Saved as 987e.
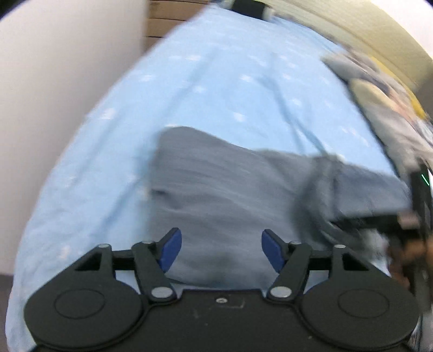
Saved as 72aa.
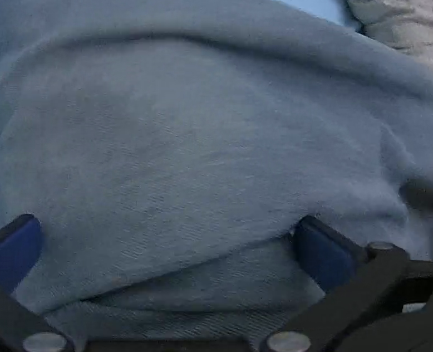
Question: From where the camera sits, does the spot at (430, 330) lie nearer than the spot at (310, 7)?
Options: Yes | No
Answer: Yes

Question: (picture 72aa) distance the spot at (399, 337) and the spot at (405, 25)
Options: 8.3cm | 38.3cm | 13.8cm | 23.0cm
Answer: 38.3cm

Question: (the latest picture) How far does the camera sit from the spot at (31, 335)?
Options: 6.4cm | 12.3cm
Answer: 6.4cm

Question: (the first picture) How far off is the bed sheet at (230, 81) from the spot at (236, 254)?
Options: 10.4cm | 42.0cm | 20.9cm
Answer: 42.0cm

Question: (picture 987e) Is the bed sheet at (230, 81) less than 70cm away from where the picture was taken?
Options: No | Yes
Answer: Yes

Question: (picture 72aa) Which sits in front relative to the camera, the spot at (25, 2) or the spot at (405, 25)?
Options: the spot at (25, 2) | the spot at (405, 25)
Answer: the spot at (25, 2)

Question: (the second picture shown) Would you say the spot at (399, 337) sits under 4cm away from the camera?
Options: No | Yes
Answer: No

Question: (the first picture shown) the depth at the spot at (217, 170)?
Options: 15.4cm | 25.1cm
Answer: 25.1cm

